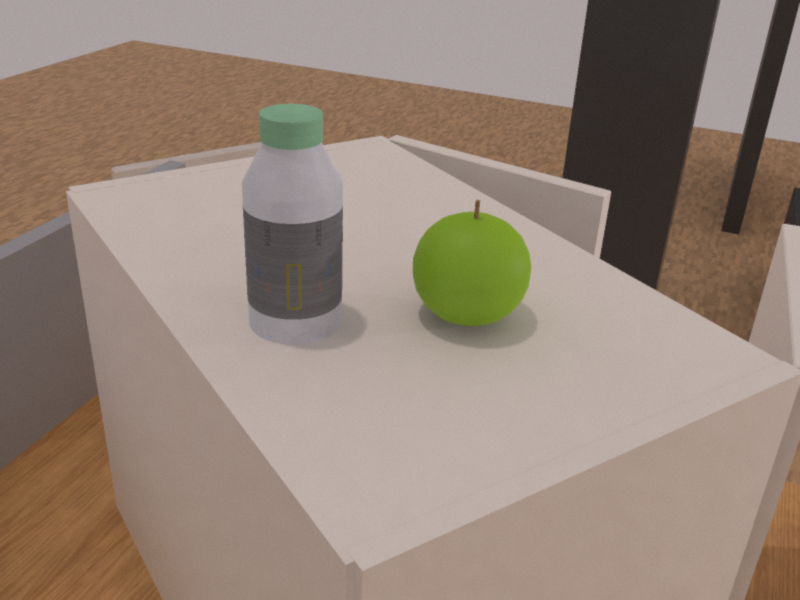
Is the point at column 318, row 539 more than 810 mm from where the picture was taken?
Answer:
no
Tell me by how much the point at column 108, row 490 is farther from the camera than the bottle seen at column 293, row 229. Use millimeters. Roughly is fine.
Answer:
approx. 354 mm
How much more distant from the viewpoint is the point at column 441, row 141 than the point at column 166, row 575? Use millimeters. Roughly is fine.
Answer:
approx. 3824 mm
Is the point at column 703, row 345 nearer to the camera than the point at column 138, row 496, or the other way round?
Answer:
the point at column 703, row 345
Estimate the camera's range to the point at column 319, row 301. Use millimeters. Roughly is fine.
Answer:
approx. 431 mm
